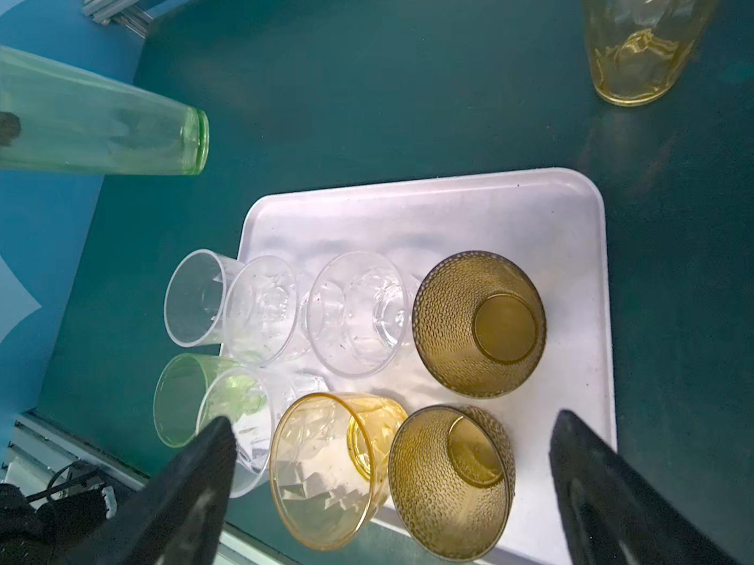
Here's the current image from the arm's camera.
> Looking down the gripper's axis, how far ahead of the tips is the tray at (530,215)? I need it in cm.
Around 21.7 centimetres forward.
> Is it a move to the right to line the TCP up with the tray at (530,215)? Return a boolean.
True
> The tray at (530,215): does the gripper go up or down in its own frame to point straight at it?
Shift down.
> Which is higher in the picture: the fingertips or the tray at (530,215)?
In the picture, the tray at (530,215) appears higher than the fingertips.
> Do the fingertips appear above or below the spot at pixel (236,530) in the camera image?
In the camera image, the fingertips are above the spot at pixel (236,530).
